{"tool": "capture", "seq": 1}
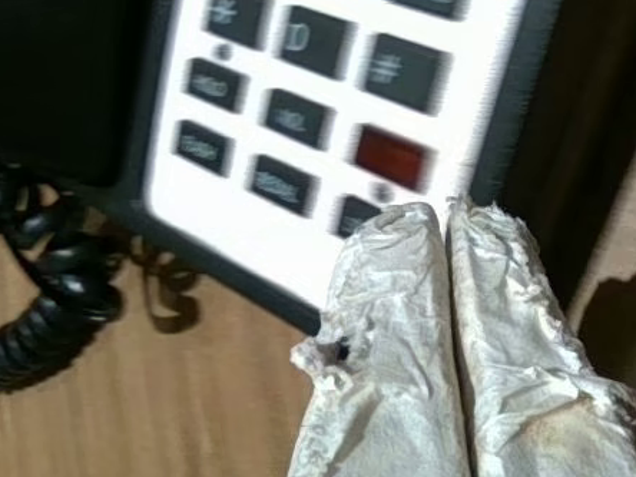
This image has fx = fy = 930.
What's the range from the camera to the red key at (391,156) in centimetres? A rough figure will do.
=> roughly 15 centimetres
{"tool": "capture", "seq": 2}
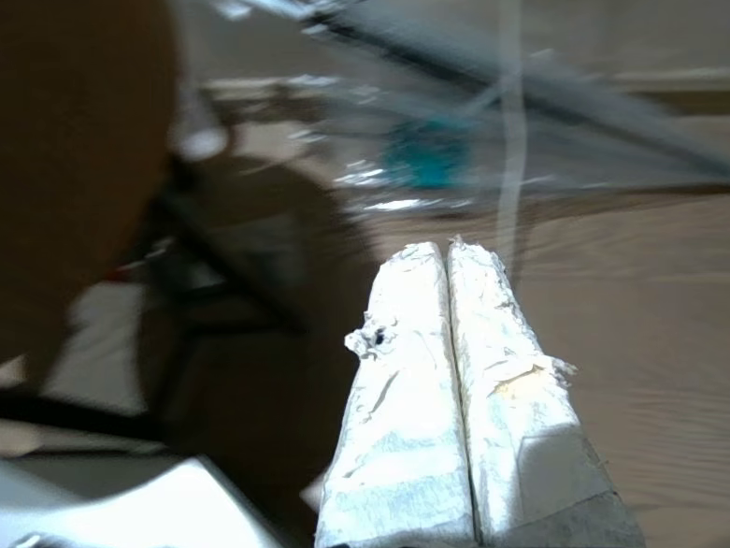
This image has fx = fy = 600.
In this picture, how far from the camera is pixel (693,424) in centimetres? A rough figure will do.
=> roughly 66 centimetres
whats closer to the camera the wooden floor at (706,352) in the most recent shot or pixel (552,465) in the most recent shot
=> pixel (552,465) in the most recent shot
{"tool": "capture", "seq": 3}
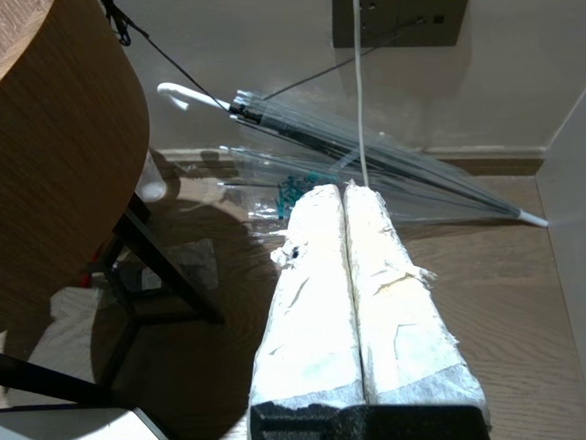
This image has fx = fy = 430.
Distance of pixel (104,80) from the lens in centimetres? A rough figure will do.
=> roughly 33 centimetres
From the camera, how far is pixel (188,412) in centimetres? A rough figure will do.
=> roughly 72 centimetres
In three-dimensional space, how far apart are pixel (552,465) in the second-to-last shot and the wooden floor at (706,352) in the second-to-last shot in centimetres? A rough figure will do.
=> roughly 72 centimetres
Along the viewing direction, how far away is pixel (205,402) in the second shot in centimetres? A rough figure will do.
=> roughly 77 centimetres
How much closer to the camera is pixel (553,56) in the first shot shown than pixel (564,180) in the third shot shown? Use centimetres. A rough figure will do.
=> 61 centimetres
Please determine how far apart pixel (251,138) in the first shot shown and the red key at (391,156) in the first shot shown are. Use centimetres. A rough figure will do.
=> roughly 3 centimetres
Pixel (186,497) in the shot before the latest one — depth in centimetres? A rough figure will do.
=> roughly 48 centimetres
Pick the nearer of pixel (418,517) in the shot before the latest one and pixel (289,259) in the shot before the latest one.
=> pixel (418,517) in the shot before the latest one
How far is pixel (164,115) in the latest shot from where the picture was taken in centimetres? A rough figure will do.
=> roughly 77 centimetres
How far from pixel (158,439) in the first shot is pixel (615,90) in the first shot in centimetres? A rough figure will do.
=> roughly 14 centimetres
